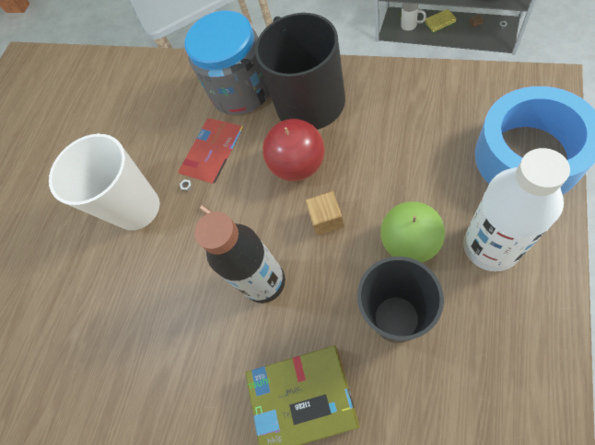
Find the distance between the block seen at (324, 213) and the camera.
It's about 431 mm away.
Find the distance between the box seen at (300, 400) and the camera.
It's about 370 mm away.
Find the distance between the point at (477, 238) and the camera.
It's about 373 mm away.
